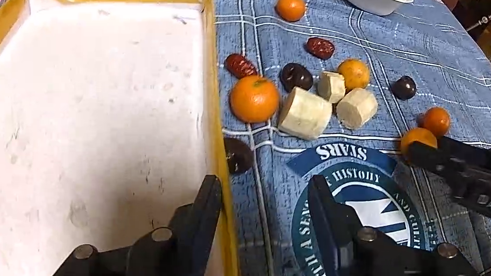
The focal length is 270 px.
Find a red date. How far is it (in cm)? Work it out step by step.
Pixel: (321, 48)
Opposite edges: (307, 41), (333, 54)
Apparent span = √((333 − 307)² + (54 − 41)²) = 29 px
Physical span ≈ 3.1 cm
Distance = focal length × physical span / apparent span = 270 × 3.1 / 29 = 28.9 cm
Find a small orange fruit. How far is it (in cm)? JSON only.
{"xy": [289, 6], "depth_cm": 30.5}
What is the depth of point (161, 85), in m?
0.209
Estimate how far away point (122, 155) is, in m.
0.165
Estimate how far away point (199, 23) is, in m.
0.262
